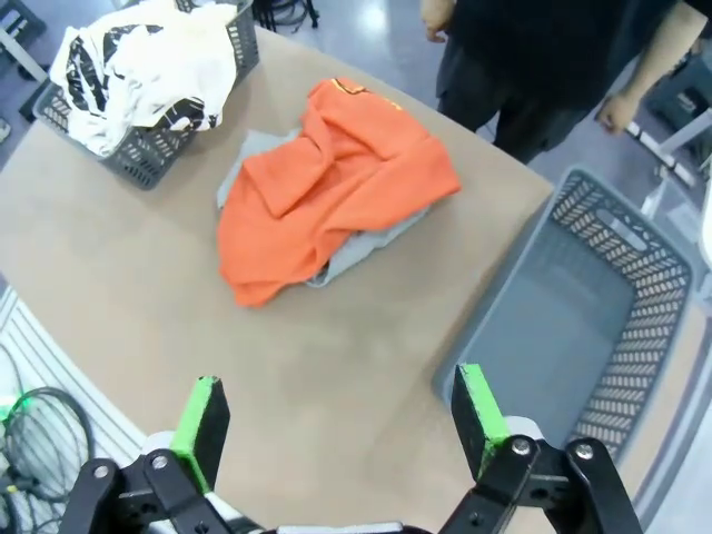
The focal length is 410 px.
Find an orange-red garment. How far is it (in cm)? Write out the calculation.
Location: (335, 177)
Edges: (219, 262), (414, 117)
Span in pixels = √((414 - 219)² + (262 - 117)²) = 243 px
Real span ≈ 29.1 cm
Depth = focal length × real span / span in pixels = 410 × 29.1 / 243 = 49.1 cm
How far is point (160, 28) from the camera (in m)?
0.406
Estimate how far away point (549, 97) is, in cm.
64.0
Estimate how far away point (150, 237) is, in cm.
50.6
